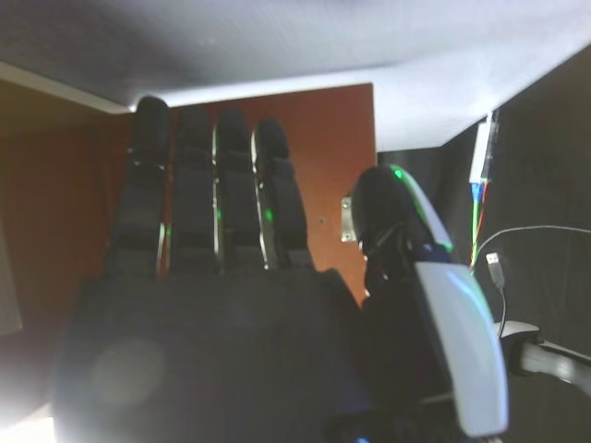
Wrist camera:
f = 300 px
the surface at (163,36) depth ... 185 mm
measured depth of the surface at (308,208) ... 273 mm
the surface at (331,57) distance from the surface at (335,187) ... 105 mm
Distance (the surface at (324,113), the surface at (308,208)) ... 84 mm
